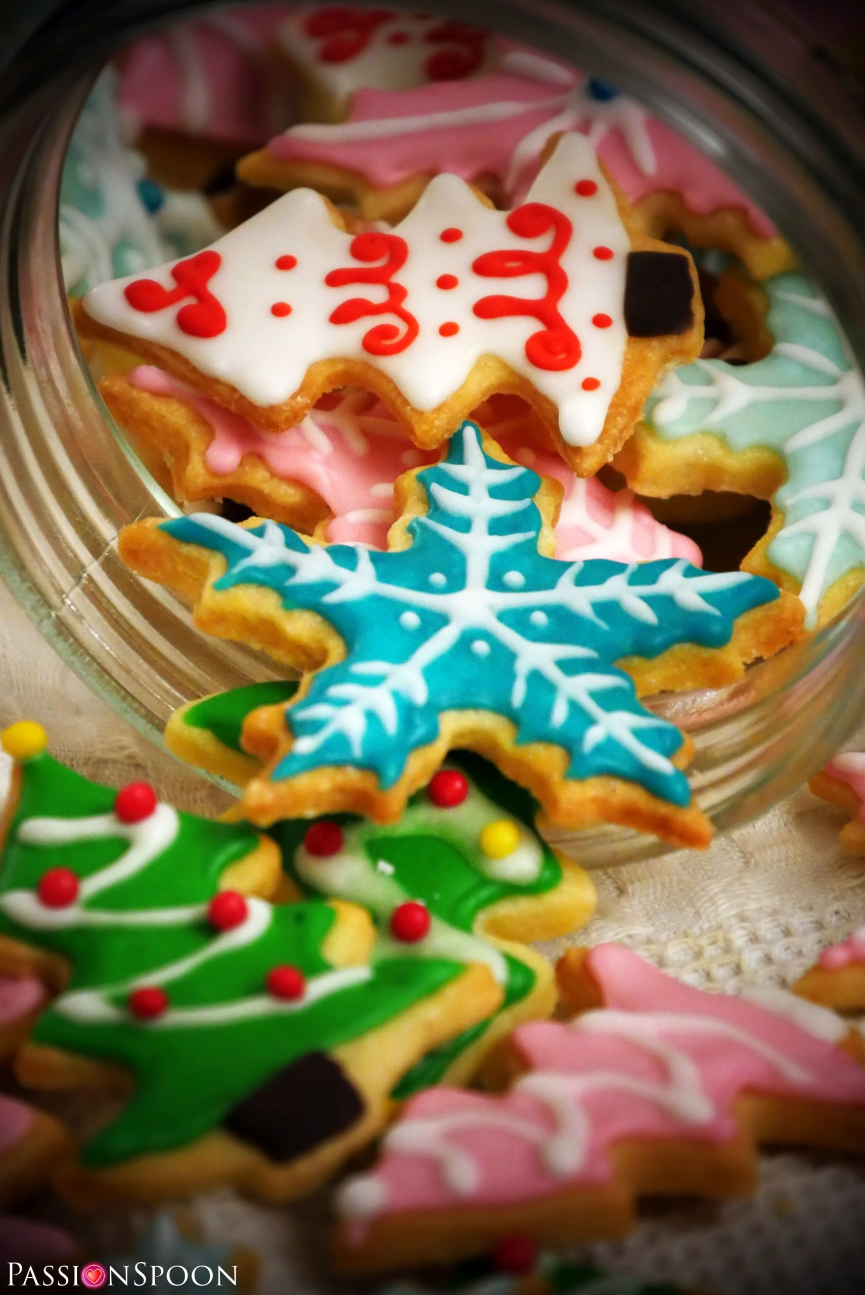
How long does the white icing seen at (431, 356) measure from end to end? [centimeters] 6.5
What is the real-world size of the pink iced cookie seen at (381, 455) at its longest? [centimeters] 7.5
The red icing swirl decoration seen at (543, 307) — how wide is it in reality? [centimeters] 1.2
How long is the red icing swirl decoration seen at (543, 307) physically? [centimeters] 2.1
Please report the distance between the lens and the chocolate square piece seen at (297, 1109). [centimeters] 18.4
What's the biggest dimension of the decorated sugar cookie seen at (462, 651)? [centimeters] 7.5
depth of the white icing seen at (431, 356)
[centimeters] 23.4
